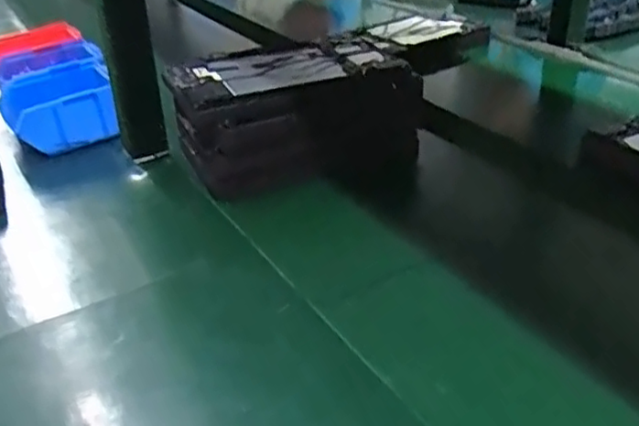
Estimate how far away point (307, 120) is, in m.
0.692
